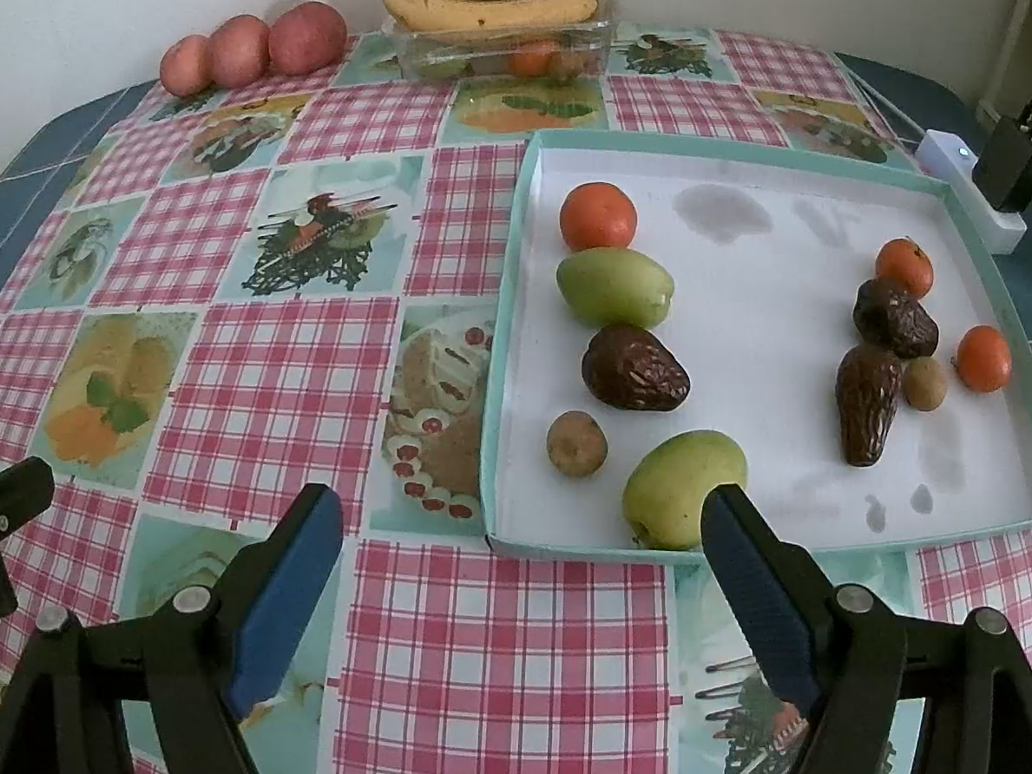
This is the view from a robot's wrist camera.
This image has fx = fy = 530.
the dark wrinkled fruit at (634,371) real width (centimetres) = 4
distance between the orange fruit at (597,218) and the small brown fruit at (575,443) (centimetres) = 11
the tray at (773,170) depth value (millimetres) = 290
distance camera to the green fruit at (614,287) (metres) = 0.22
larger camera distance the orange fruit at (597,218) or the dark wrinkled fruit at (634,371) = orange fruit
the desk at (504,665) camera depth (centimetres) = 17
